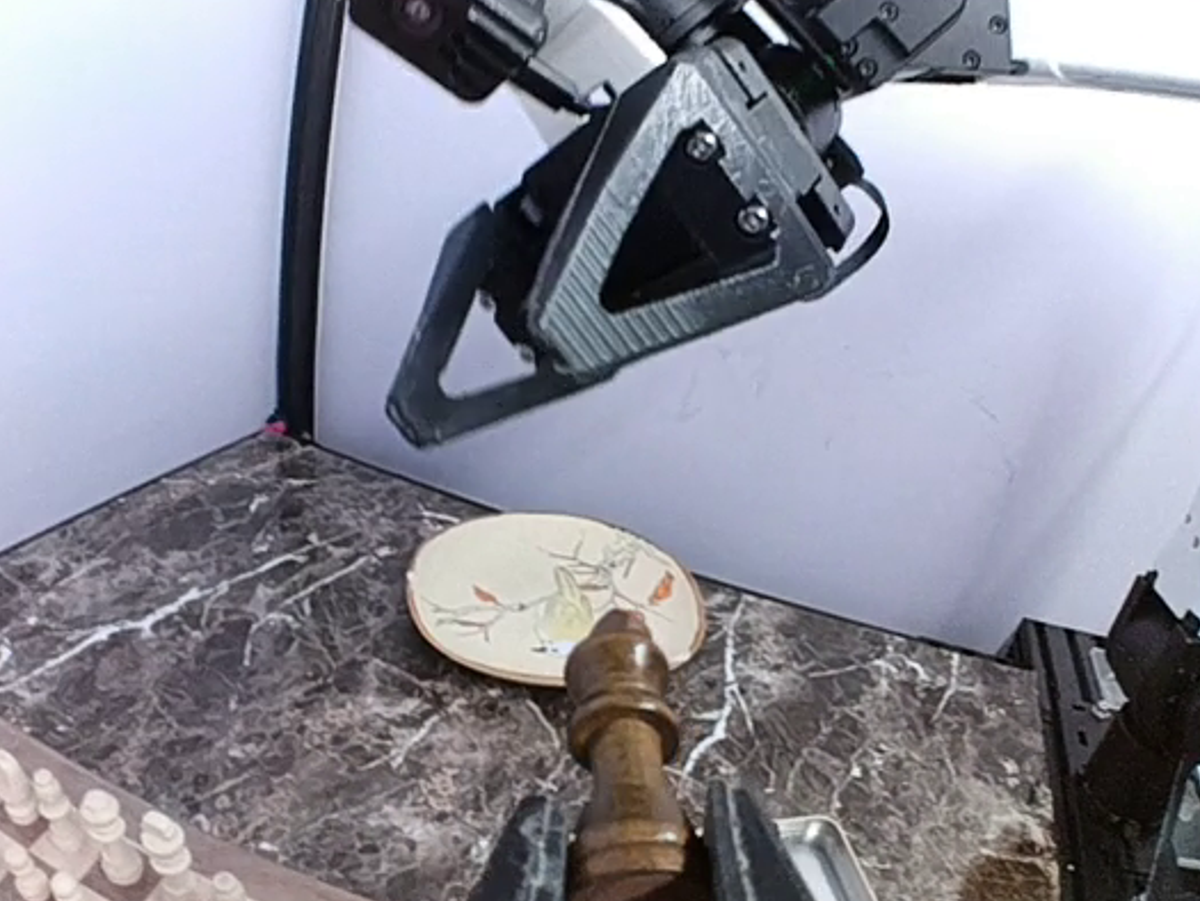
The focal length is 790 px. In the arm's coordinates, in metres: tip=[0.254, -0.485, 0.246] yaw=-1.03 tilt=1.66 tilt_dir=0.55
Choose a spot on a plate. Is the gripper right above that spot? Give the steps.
Plate: at (506, 588)
Where the gripper would land: (639, 824)
Offset right in the image ≈ -0.055 m
Offset up in the image ≈ 0.383 m
Image right, in the arm's axes = (cos(yaw), sin(yaw)) = (cos(-1.03), sin(-1.03)) = (0.515, -0.857)
Image up, in the arm's axes = (-sin(yaw), cos(yaw)) = (0.857, 0.515)
Move = offset right · image right + offset up · image up = -0.055 · (0.515, -0.857) + 0.383 · (0.857, 0.515) = (0.300, 0.244) m
Goal = tip + move = (0.254, -0.485) + (0.300, 0.244) = (0.554, -0.241) m
Distance to move = √(0.300² + 0.244²) = 0.387 m
Lined up (within 0.02 m)? 0.387 ≥ 0.02, so no
